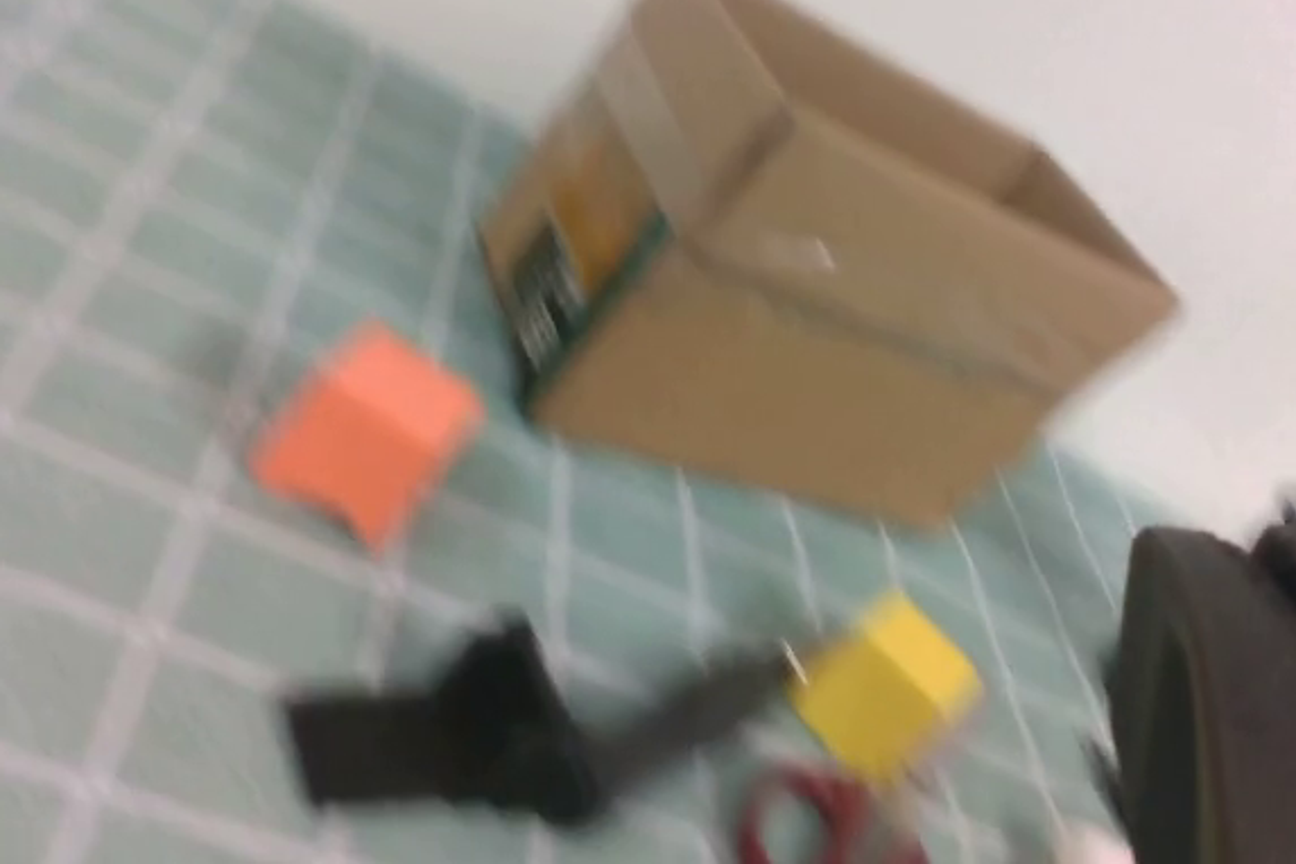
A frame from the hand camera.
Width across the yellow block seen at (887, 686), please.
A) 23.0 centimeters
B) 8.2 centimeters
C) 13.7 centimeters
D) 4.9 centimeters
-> D
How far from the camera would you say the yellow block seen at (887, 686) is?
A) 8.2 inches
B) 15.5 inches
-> B
